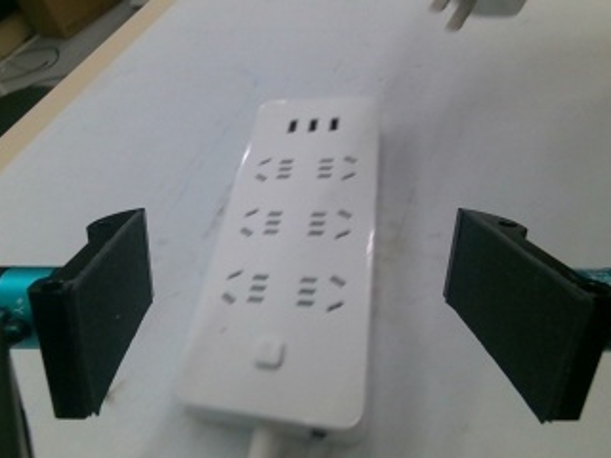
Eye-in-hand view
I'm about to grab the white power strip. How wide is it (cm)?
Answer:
The white power strip has a width of 8.7 cm.
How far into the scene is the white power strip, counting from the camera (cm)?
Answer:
The white power strip appears at a camera distance of 21.7 cm.
